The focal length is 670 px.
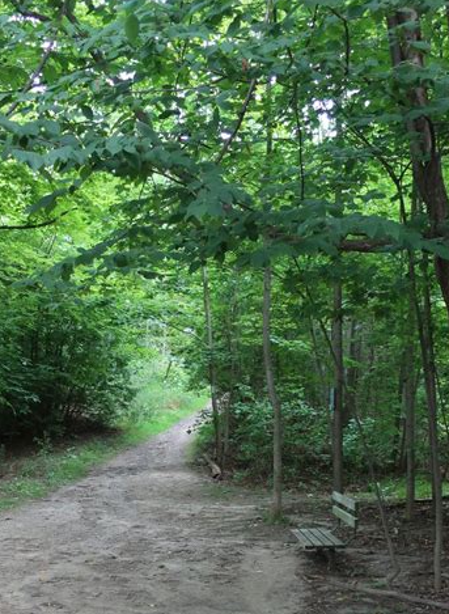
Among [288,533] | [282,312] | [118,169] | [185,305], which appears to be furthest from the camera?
[185,305]

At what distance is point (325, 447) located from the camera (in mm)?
14302

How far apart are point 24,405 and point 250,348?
5983 millimetres

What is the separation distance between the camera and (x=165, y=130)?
503 centimetres

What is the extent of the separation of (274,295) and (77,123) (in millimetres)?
8621

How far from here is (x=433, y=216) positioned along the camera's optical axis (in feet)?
16.0

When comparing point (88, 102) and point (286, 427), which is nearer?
point (88, 102)

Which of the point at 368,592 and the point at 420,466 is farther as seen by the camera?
the point at 420,466

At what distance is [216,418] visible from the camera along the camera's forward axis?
1555cm

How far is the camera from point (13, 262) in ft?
43.3

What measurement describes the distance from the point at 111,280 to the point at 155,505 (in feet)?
13.5

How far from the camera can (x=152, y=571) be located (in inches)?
286

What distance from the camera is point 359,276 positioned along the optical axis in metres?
5.04

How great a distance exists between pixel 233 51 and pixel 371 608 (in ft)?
16.1

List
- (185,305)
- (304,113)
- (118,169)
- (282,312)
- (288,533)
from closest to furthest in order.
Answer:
(118,169) < (304,113) < (288,533) < (282,312) < (185,305)

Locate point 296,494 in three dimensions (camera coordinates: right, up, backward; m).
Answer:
(1.43, -3.72, -13.03)

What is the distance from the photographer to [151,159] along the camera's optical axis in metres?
3.59

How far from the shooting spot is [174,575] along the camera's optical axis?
713cm

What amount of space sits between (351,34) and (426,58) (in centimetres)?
76

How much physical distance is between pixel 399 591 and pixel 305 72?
4958 millimetres

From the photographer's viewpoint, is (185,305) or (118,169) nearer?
(118,169)

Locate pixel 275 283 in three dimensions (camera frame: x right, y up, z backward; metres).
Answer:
(0.93, 0.43, -12.12)

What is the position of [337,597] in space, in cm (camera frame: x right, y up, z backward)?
(109, -281, -629)
